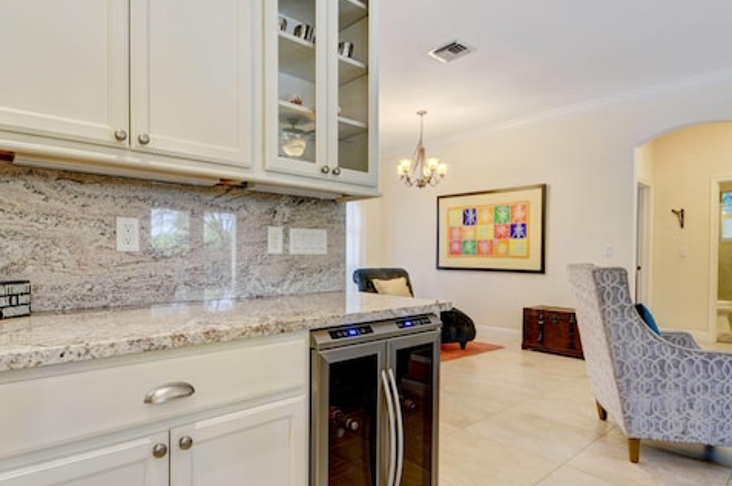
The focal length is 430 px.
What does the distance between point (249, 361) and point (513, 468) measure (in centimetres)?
172

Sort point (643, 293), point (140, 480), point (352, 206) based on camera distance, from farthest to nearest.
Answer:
point (352, 206)
point (643, 293)
point (140, 480)

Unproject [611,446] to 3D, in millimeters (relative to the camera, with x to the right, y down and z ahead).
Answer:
(1370, 1146, 2524)

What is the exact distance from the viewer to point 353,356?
136 cm

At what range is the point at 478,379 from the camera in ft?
12.3

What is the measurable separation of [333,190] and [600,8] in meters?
2.28

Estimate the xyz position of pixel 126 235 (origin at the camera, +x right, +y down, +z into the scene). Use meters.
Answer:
(-0.86, -0.03, 1.49)

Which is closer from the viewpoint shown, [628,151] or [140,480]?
[140,480]

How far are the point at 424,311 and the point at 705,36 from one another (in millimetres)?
3234

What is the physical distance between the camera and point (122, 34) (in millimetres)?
1223

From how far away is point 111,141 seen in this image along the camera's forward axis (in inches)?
48.1

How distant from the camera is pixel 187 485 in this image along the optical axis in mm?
1065

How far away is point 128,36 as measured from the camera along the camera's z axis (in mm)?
1234

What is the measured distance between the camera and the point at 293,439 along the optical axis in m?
1.27

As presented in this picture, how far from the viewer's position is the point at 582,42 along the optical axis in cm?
324

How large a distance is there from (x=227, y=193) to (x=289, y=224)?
33cm

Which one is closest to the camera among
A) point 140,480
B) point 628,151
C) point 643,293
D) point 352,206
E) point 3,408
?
point 3,408

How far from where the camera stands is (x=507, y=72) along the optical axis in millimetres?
3769

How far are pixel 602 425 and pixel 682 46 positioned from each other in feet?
9.30

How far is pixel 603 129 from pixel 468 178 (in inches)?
63.5

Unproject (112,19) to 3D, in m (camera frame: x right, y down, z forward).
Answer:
(-0.75, -0.66, 1.21)

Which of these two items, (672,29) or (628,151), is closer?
(672,29)
